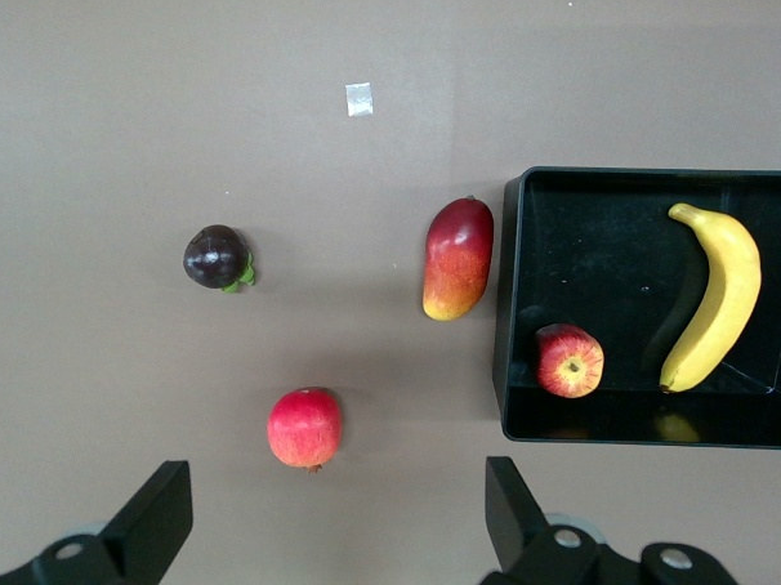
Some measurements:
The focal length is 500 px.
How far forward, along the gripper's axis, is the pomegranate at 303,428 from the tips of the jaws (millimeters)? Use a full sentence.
Moving straight along its axis, the tool tip reaches the level of the pomegranate at 303,428 after 315 millimeters.

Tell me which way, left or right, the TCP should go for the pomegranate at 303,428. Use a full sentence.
Compared with the jaws, the pomegranate at 303,428 is off to the left.

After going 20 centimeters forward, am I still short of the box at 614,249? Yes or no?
yes

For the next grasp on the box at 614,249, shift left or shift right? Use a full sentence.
Measured against the claw, the box at 614,249 lies right.

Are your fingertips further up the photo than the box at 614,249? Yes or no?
No.

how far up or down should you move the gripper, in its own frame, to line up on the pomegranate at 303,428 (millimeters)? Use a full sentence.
In the gripper frame, the vertical correction needed to align with the pomegranate at 303,428 is 109 millimeters down.

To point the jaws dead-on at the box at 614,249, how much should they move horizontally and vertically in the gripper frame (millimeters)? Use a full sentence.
The sideways and vertical offset from the gripper's axis to the box at 614,249 is 254 millimeters right and 65 millimeters up.

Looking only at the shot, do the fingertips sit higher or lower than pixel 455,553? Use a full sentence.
In the shot, the fingertips appear higher than pixel 455,553.

